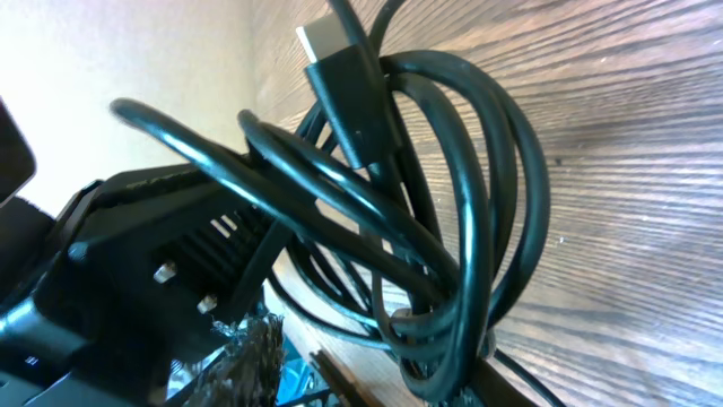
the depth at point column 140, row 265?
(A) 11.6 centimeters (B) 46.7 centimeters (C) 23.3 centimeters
(A)
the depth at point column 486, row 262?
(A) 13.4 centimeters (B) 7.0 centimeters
(B)
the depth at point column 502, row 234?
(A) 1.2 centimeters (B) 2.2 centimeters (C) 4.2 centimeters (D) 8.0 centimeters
(D)
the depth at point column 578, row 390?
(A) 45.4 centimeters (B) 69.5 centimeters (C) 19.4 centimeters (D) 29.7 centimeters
(C)
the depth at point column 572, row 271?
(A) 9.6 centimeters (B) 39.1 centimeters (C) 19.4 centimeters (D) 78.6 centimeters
(C)
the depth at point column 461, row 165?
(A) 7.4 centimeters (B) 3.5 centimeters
(A)
